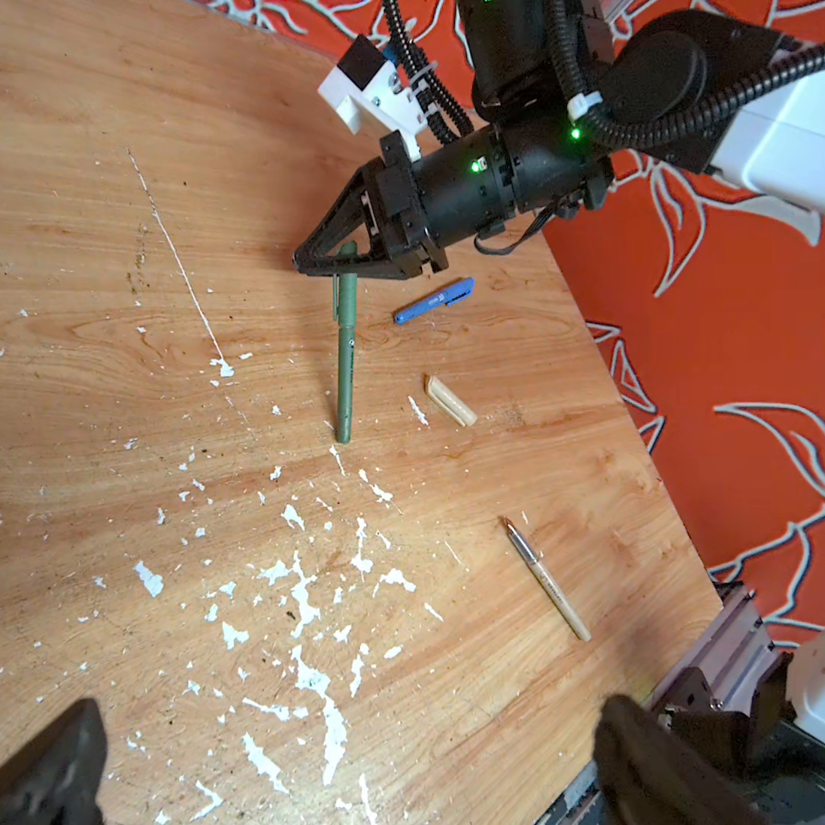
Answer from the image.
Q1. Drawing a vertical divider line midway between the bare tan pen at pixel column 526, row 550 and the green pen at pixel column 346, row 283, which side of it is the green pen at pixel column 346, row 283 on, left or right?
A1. left

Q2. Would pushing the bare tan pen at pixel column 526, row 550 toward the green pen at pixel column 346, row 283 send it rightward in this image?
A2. no

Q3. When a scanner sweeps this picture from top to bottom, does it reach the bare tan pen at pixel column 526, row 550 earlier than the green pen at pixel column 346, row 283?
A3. no

